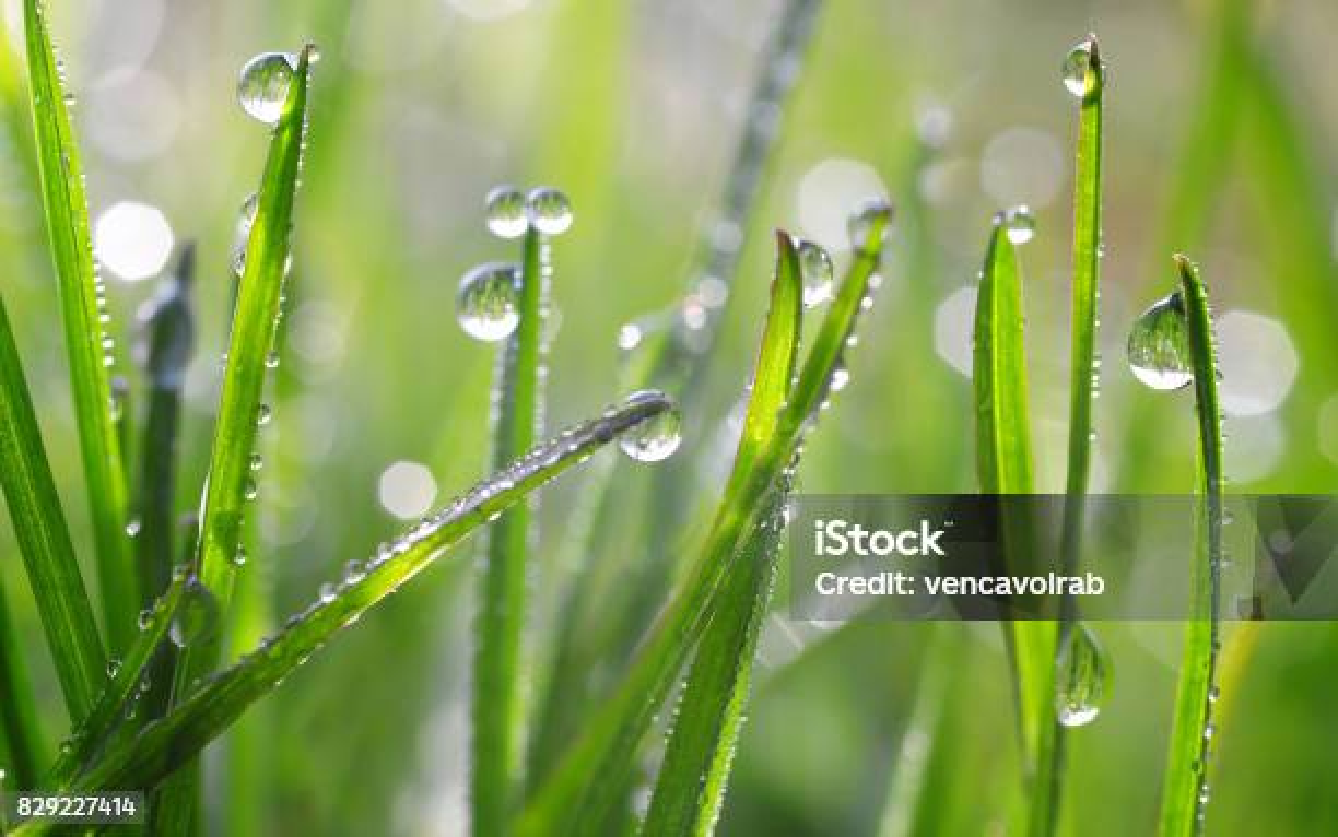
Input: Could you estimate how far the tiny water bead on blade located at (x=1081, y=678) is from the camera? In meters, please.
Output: 0.10
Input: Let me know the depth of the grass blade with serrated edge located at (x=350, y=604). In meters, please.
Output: 0.09
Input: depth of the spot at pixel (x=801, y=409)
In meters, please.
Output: 0.09
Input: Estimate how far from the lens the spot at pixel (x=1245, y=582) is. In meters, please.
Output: 0.12
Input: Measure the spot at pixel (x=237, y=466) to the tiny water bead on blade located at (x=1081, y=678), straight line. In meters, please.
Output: 0.04
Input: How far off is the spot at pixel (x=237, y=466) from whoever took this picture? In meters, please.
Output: 0.09
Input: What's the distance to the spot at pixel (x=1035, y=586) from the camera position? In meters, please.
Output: 0.10
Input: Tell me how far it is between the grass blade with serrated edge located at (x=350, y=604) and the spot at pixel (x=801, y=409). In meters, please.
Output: 0.02
